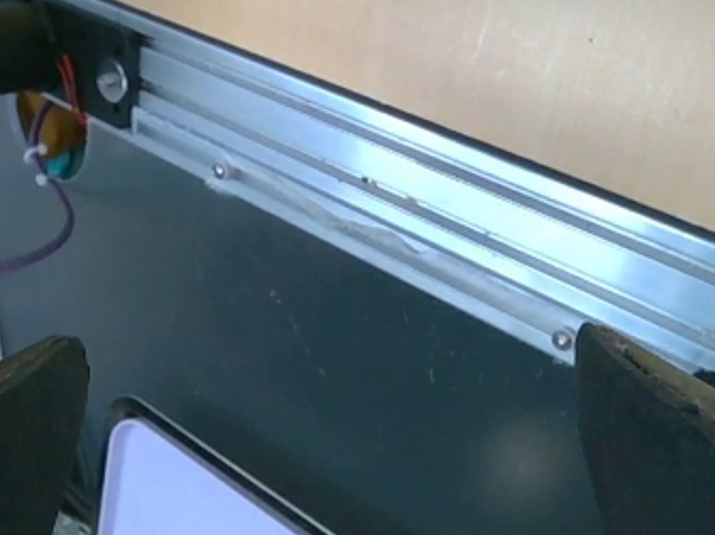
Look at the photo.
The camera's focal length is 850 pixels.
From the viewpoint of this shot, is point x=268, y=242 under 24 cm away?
No

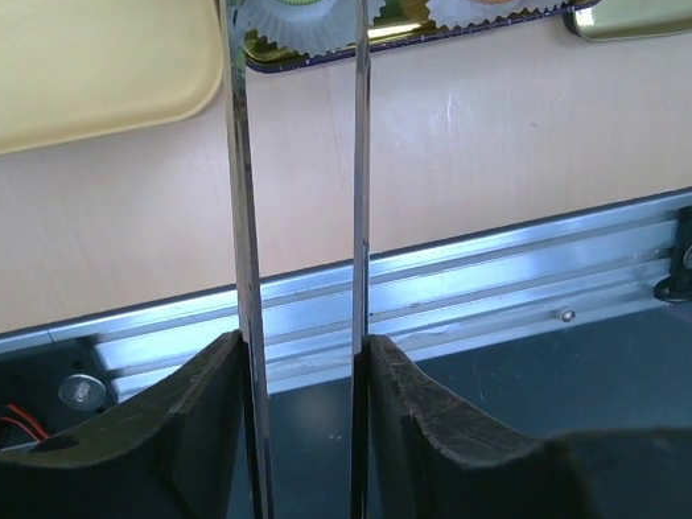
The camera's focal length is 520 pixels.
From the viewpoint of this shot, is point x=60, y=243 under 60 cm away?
Yes

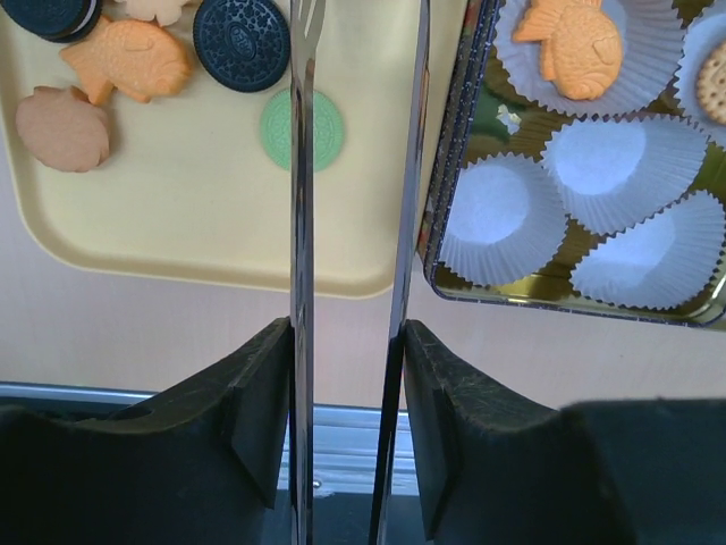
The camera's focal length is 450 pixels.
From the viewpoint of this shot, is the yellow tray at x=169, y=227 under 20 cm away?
No

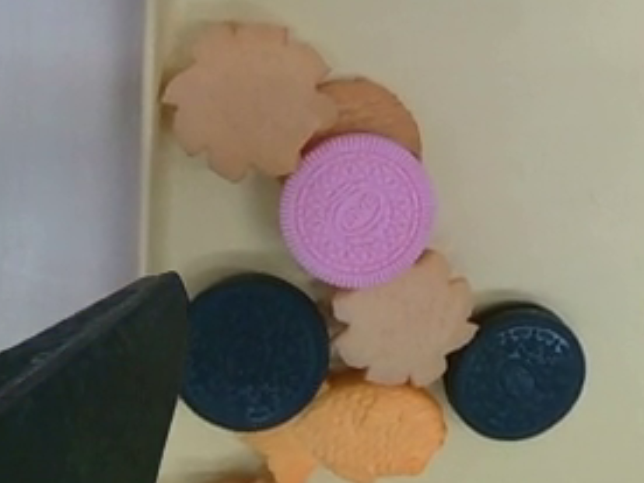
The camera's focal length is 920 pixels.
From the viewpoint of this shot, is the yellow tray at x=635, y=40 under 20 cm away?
No

